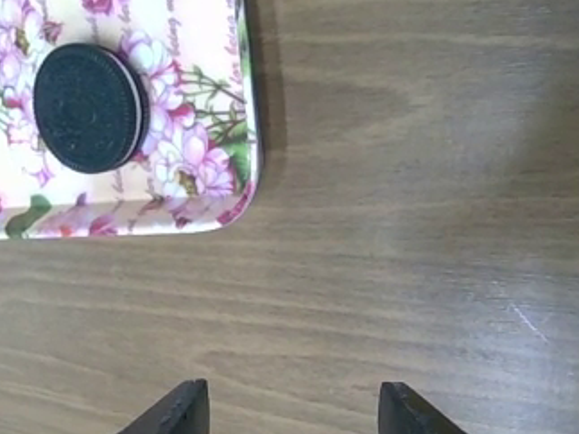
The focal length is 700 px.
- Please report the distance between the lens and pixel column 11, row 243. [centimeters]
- 31.1 cm
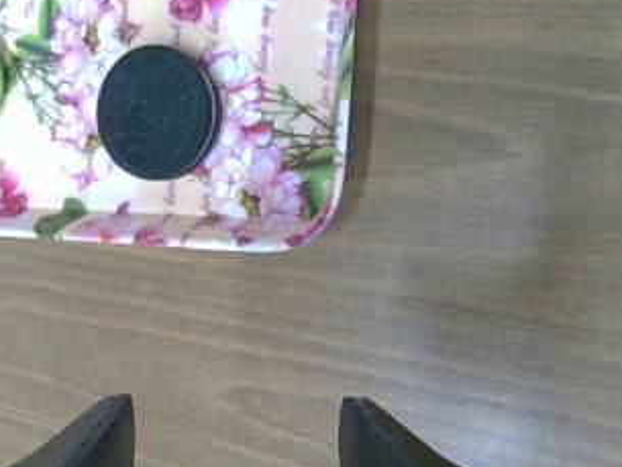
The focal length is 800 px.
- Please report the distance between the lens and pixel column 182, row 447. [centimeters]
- 29.3 cm
